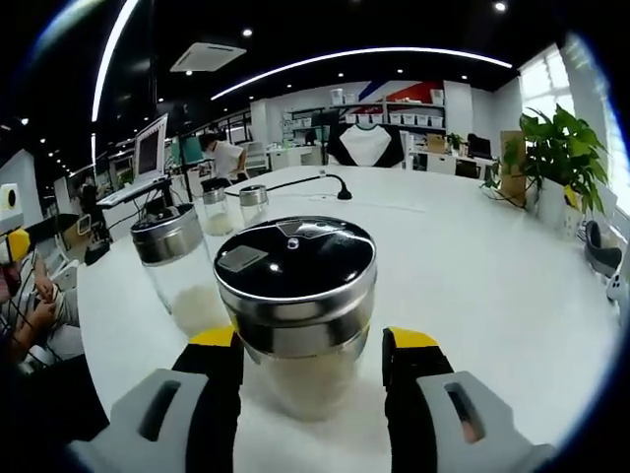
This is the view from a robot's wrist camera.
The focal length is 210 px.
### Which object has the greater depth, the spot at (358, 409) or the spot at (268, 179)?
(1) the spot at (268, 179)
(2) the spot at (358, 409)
1

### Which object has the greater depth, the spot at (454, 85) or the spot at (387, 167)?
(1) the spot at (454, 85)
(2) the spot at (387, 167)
1

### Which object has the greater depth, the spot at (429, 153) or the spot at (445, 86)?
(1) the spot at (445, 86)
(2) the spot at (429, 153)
1

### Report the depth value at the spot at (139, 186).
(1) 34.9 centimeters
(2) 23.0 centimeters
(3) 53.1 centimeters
3

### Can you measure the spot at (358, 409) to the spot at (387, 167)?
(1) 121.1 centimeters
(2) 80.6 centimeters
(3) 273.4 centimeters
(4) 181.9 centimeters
1

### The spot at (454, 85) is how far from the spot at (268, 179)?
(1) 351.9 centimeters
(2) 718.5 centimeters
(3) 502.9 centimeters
3

